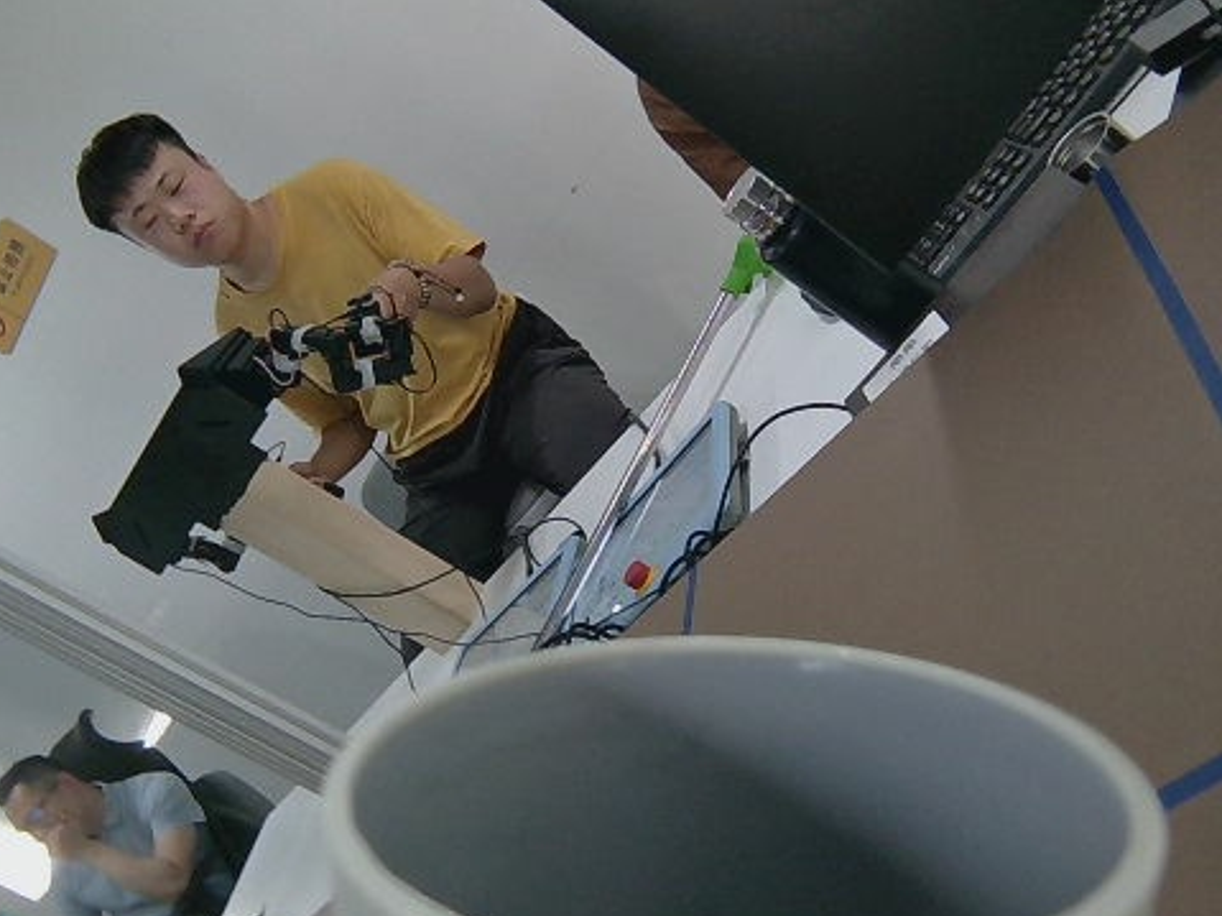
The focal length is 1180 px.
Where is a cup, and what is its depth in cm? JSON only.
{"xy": [695, 863], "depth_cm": 15.5}
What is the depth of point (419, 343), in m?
2.102
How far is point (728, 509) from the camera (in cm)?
114.3
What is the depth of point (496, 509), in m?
2.164
